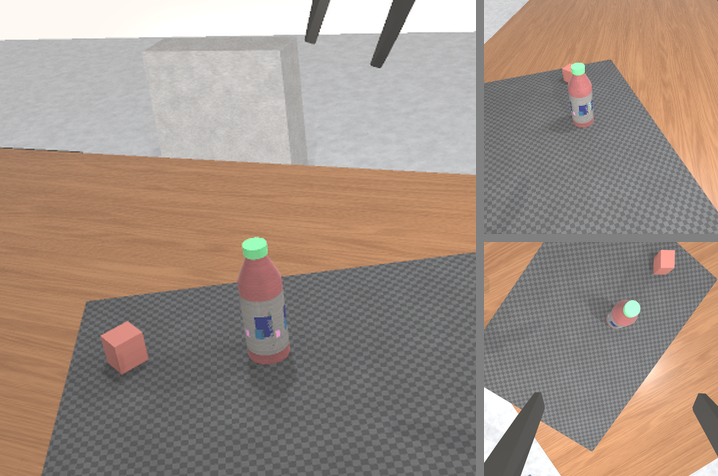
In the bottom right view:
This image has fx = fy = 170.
Of the bottle @ column 623, row 313 and the block @ column 664, row 262, the one in front from the camera's view is the bottle.
When the point at column 490, row 276 and the point at column 665, row 456 are compared by camera distance, the farther is the point at column 665, row 456.
From where the picture was taken, the point at column 675, row 282 is about 48.6 centimeters away.
The range from the camera to the point at column 592, row 410 is 50.3 centimeters.
